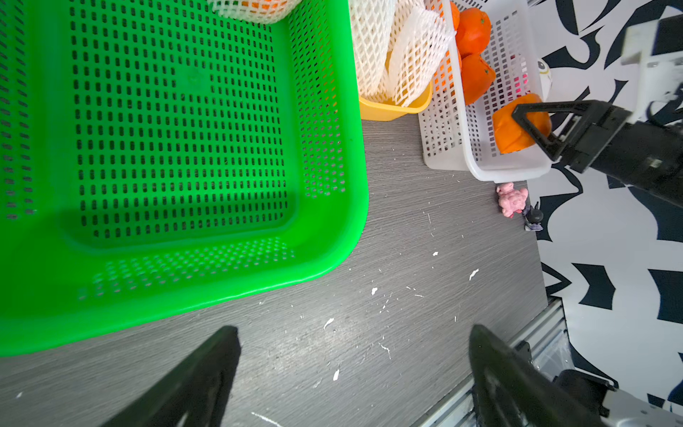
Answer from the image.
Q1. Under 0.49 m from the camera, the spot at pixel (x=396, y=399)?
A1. Yes.

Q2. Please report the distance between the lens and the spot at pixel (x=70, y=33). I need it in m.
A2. 0.194 m.

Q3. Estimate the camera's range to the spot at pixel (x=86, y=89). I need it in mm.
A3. 197 mm.

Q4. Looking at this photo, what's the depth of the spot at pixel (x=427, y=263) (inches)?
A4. 15.4 in.

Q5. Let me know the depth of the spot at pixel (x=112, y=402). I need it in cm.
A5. 19.2 cm.

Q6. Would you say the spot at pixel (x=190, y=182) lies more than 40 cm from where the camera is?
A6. No.

